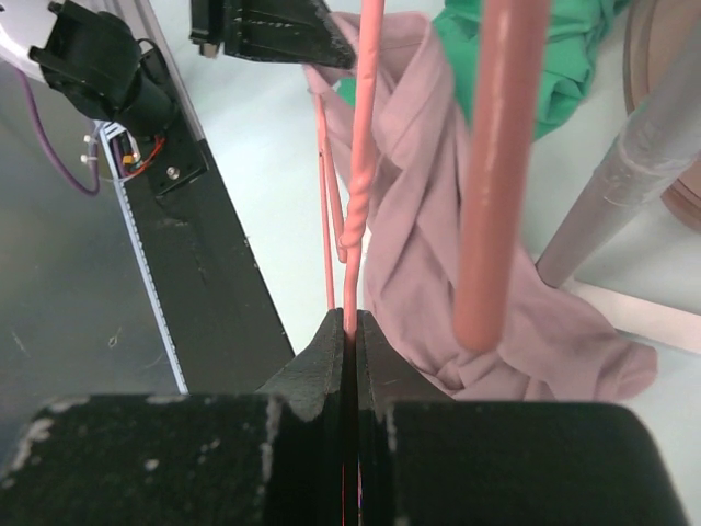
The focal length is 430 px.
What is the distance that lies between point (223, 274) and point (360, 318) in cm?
35.5

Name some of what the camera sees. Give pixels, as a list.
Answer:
- hanger (362, 164)

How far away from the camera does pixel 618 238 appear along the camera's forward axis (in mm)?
368

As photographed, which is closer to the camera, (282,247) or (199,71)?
(282,247)

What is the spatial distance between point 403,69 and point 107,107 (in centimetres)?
30.0

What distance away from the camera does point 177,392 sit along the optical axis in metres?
0.439

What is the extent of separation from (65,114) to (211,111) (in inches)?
8.98

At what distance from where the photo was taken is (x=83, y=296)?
49.7cm

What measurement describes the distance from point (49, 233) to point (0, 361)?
0.162m

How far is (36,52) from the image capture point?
1.215ft

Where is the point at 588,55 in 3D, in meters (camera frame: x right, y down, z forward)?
(0.204, -0.184, 0.371)

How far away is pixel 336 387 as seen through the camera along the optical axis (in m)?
0.081

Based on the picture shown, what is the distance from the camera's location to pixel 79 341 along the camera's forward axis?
48.5 cm

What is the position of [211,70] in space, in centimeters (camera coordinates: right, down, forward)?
(-17.6, -24.0, 52.3)

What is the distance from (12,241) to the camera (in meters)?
0.547

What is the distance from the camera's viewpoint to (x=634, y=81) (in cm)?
32.1

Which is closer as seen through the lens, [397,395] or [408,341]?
[397,395]

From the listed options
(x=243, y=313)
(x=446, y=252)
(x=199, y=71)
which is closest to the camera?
(x=446, y=252)
